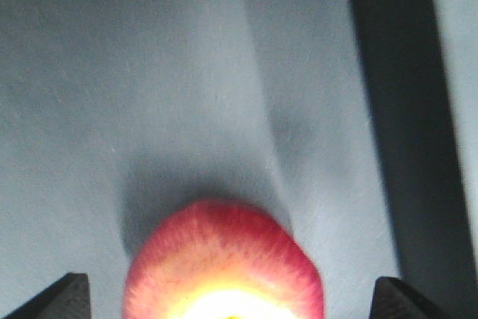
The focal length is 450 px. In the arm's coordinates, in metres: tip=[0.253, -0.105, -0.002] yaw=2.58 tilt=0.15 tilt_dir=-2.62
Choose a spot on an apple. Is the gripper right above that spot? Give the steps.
Apple: pixel (224, 305)
Going straight down, the gripper lands at: (234, 276)
Error right in the picture ≈ -0.003 m
Error up in the picture ≈ -0.009 m
Picture right, in the arm's axes = (cos(yaw), sin(yaw)) = (cos(2.58), sin(2.58)) = (-0.846, 0.533)
Picture up, in the arm's axes = (-sin(yaw), cos(yaw)) = (-0.533, -0.846)
Move = error right × picture right + error up × picture up = -0.003 × (-0.846, 0.533) + (-0.009) × (-0.533, -0.846) = (0.007, 0.006) m
Goal = tip + move = (0.253, -0.105) + (0.007, 0.006) = (0.260, -0.099) m
Length of the move = √(0.007² + 0.006²) = 0.009 m
Lined up (within 0.02 m)? 0.009 < 0.02, so yes
